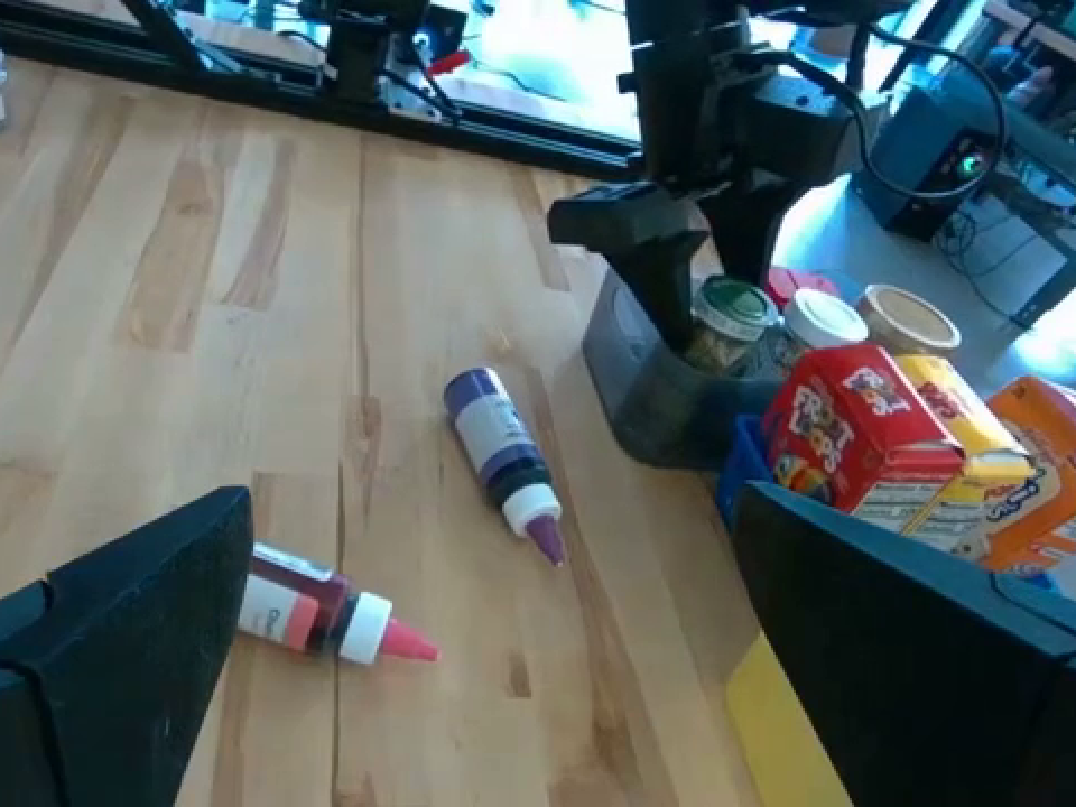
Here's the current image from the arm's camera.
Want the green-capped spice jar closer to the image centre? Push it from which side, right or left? right
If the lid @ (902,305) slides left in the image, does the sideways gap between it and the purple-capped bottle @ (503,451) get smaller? yes
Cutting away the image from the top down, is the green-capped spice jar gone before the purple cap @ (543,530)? yes
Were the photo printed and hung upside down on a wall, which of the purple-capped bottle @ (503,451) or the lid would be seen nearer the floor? the lid
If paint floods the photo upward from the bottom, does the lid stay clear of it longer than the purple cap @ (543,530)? yes
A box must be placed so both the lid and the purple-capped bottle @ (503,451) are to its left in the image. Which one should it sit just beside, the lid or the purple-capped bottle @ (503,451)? the lid
